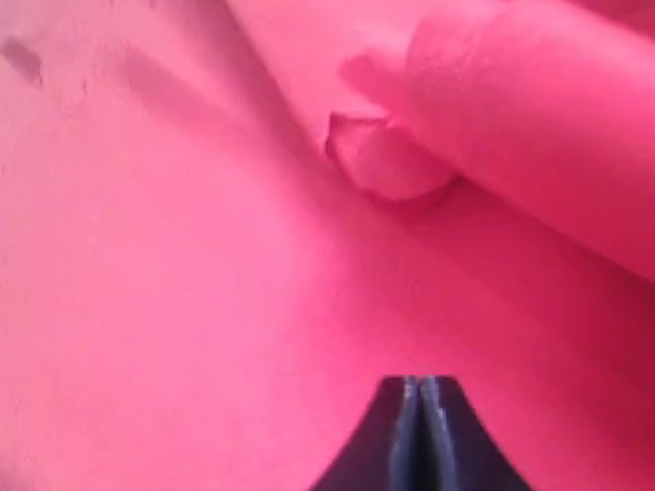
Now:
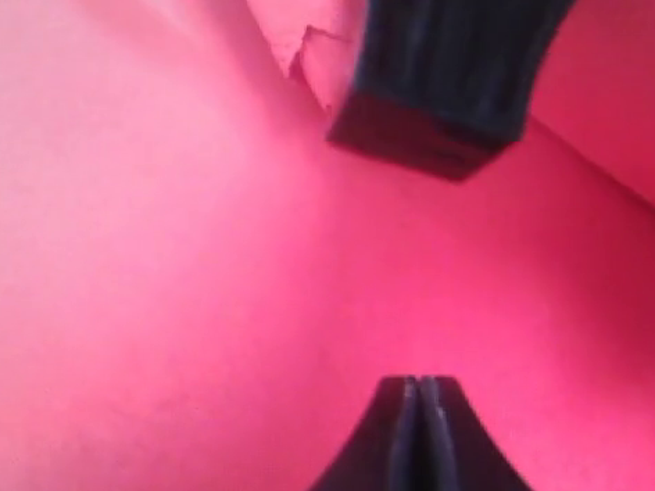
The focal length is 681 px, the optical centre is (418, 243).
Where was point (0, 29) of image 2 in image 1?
[68, 122]
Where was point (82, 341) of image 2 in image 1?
[187, 416]
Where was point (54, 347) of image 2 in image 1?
[165, 422]
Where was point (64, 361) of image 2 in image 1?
[175, 434]
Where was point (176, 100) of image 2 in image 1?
[234, 184]
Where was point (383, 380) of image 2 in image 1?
on the gripper
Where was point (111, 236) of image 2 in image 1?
[197, 318]
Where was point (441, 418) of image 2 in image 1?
on the gripper
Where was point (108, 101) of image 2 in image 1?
[175, 189]
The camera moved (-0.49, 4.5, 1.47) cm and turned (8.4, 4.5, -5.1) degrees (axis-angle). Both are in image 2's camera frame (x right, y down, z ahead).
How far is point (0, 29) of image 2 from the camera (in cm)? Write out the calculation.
Match in image 1: (68, 122)
Lens distortion: small
Corrected for the turn = (68, 122) rotated by (-8.4, -4.5, 5.1) degrees = (13, 186)
Disparity in y = 186 − 29 = 157 px
Pixels from centre = 186 − 243 = -57 px
Depth = (focal length × move down − pixels from centre × move ahead) ÷ disparity = (681 × 4.5 − (-57) × 1.47) ÷ 157 = (3064.5 − (-83.79)) ÷ 157 = 3148.29 ÷ 157 = 20.1 cm
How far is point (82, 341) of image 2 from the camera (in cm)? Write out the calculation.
Match in image 1: (187, 416)
Lens distortion: small
Corrected for the turn = (187, 416) rotated by (-8.4, -4.5, 5.1) degrees = (92, 509)
Disparity in y = 509 − 341 = 168 px
Pixels from centre = 509 − 243 = 266 px
Depth = (focal length × move down − pixels from centre × move ahead) ÷ disparity = (681 × 4.5 − 266 × 1.47) ÷ 168 = (3064.5 − 391.02) ÷ 168 = 2673.48 ÷ 168 = 15.9 cm
